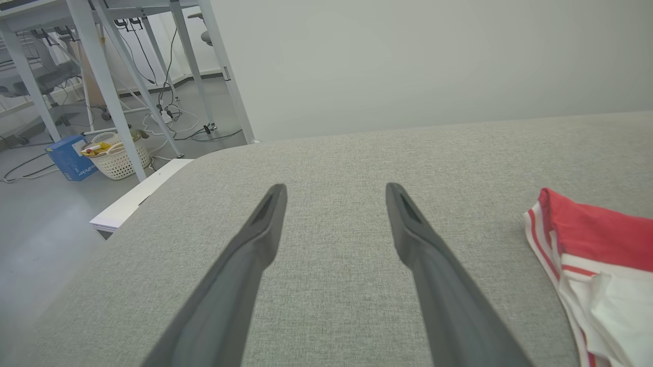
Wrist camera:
* **range to the spot at x=50, y=188:** 136 centimeters.
* **excess range of the spot at x=591, y=126 relative to the spot at x=102, y=338:** 15 centimeters.
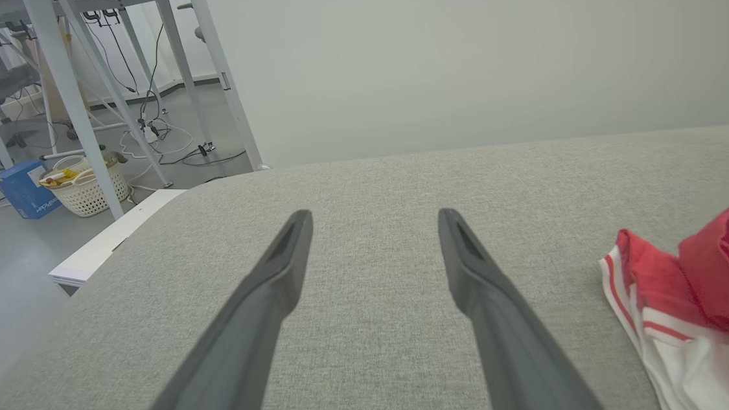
* **range to the spot at x=646, y=223:** 25 centimeters.
* **excess range of the spot at x=510, y=14 relative to the spot at x=661, y=353:** 36 centimeters.
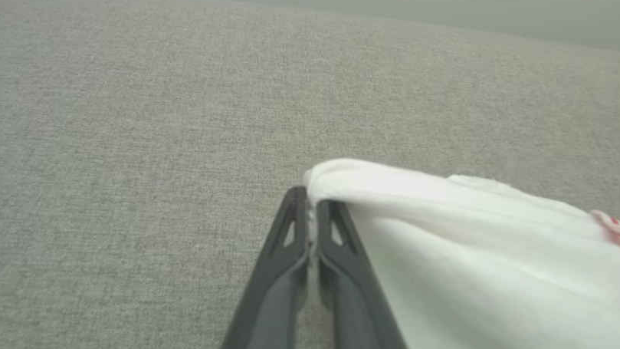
* **range to the spot at x=253, y=142:** 20 centimeters.
* **excess range of the spot at x=565, y=67 relative to the spot at x=6, y=4:** 5 centimeters.
